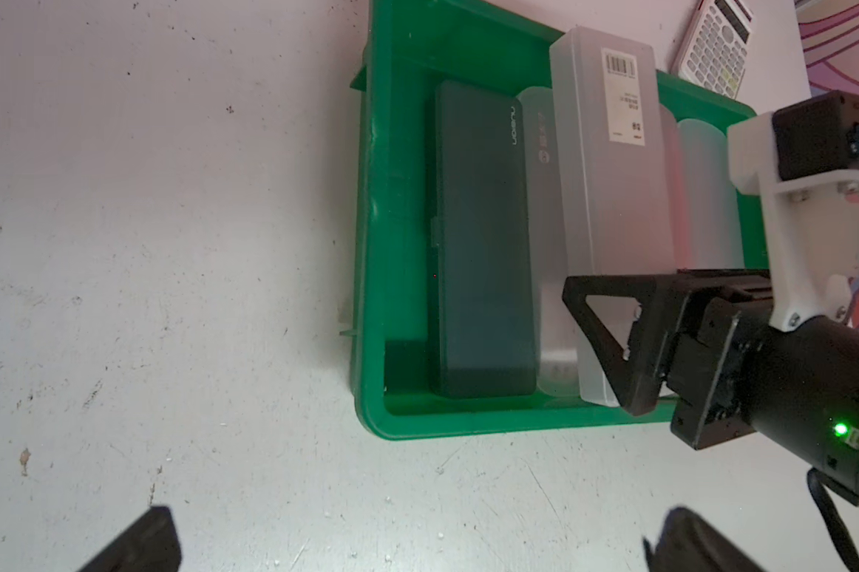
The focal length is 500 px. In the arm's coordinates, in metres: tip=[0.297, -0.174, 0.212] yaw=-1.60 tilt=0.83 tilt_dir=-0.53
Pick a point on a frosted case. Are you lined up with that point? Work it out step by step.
Frosted case: at (616, 165)
Going straight down, the gripper lands at: (244, 436)
Gap right in the image ≈ 0.191 m
Gap up in the image ≈ 0.144 m
Image right, in the arm's axes = (cos(yaw), sin(yaw)) = (cos(-1.60), sin(-1.60)) = (-0.029, -1.000)
Image up, in the arm's axes = (-sin(yaw), cos(yaw)) = (1.000, -0.029)
Move = gap right × image right + gap up × image up = 0.191 × (-0.029, -1.000) + 0.144 × (1.000, -0.029) = (0.138, -0.195) m
New position = tip + move = (0.297, -0.174) + (0.138, -0.195) = (0.435, -0.369) m
Distance to move = √(0.138² + (-0.195)²) = 0.239 m
Lined up (within 0.02 m)? 0.239 ≥ 0.02, so no
